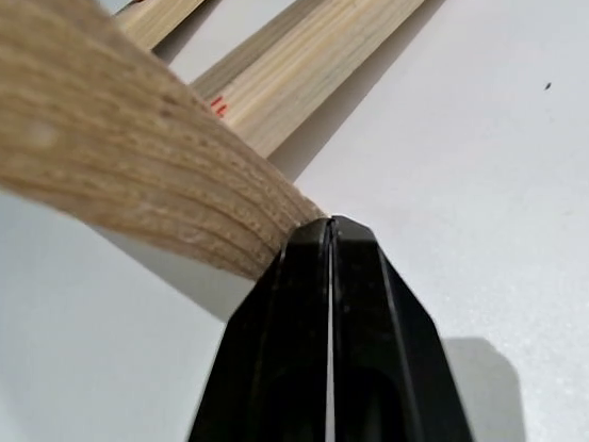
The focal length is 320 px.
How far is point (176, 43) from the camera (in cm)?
24.3
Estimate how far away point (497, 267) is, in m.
0.092
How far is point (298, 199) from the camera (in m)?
0.097
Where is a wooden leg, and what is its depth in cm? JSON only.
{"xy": [99, 135], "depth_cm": 6.0}
